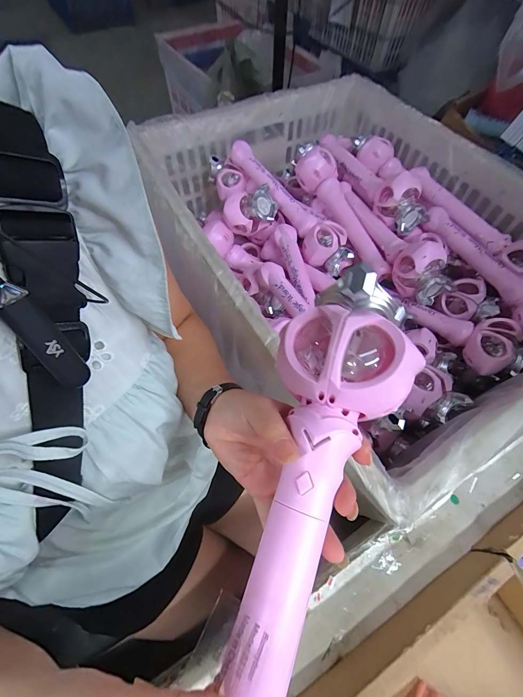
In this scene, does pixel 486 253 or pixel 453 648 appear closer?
pixel 453 648

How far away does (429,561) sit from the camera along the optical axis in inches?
12.45

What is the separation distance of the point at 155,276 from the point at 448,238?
0.657 m

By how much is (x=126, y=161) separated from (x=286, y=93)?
71.9 cm

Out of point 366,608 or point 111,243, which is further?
point 366,608

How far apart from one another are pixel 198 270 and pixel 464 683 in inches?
21.33

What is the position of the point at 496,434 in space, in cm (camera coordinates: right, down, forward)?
(26.0, 9.6, 34.0)

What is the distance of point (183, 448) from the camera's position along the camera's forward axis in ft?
1.148

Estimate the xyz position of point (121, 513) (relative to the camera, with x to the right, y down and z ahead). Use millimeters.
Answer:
(-145, 172, 319)

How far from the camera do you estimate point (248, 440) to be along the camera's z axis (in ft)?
0.814

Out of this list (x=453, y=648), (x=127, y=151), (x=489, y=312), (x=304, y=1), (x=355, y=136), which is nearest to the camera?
(x=127, y=151)

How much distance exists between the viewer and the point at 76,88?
0.163 metres

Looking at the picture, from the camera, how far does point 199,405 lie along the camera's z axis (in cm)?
27.1

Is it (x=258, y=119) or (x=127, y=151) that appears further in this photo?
(x=258, y=119)

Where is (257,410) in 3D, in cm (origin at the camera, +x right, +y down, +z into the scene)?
(-0.3, 4.6, 22.4)

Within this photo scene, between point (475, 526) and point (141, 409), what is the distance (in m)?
0.366

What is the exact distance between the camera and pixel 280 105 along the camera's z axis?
0.725m

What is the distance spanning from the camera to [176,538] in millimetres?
377

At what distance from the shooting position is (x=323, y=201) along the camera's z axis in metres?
0.701

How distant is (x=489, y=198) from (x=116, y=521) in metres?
0.864

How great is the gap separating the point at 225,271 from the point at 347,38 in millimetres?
1480

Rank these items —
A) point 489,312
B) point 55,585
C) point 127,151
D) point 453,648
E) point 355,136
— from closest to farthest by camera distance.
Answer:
point 127,151 → point 453,648 → point 55,585 → point 489,312 → point 355,136

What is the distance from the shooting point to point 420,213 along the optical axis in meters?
0.627
